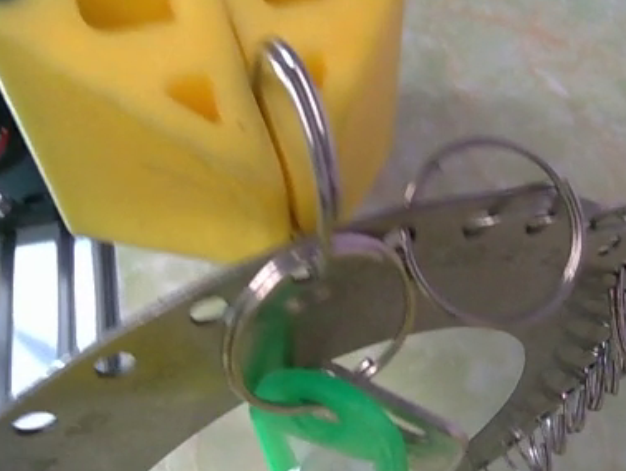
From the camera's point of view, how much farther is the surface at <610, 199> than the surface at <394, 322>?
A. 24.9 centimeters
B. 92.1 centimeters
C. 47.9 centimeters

A

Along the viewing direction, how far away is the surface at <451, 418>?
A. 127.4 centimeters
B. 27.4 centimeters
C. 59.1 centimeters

B

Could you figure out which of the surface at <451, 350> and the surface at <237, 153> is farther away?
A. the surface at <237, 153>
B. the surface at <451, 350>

B

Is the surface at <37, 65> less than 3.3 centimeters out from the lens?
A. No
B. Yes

A

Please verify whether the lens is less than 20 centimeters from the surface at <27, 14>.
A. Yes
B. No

A

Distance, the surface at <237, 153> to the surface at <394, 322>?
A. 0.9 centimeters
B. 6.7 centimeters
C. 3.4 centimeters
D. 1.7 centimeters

C

